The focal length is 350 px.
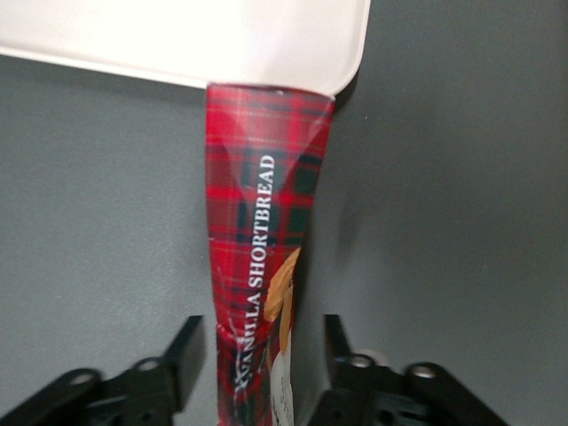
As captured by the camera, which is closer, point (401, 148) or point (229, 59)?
point (229, 59)

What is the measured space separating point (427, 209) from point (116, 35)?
0.690ft

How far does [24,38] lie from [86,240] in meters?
0.113

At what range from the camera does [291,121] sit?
0.346 feet

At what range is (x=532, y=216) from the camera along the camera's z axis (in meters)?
0.230

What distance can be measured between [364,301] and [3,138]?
0.233 meters

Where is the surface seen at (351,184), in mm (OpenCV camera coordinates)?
(41, -21, 215)

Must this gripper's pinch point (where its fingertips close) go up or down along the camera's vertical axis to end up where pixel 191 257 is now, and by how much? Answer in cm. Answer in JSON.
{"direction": "up", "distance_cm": 2.8}

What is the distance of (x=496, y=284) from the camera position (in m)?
0.233

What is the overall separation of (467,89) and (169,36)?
0.182m

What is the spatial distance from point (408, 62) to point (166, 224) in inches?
6.96

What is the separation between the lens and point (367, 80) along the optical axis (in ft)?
0.683

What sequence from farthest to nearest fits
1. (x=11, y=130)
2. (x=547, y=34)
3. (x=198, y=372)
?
(x=547, y=34) → (x=11, y=130) → (x=198, y=372)

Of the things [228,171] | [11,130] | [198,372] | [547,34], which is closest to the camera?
[228,171]

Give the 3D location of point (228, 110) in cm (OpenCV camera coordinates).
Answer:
(-1.8, -3.2, 10.4)

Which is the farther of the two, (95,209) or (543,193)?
(543,193)

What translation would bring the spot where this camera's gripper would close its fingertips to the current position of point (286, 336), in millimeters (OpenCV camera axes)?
(12, 10, 15)

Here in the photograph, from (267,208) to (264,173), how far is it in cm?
1.0

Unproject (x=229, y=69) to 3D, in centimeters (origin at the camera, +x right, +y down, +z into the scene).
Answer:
(-3.3, -8.4, 19.6)

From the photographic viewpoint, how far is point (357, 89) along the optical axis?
20.8 centimetres

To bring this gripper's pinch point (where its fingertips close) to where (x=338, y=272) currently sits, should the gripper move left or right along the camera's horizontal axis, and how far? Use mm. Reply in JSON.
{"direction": "right", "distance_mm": 45}

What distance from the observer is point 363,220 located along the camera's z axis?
0.716ft

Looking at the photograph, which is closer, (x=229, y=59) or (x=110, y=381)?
(x=110, y=381)

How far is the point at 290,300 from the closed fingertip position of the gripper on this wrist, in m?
0.043

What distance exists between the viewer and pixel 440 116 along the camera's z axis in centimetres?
21.5

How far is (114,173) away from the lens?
200 millimetres

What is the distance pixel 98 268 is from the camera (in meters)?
0.205
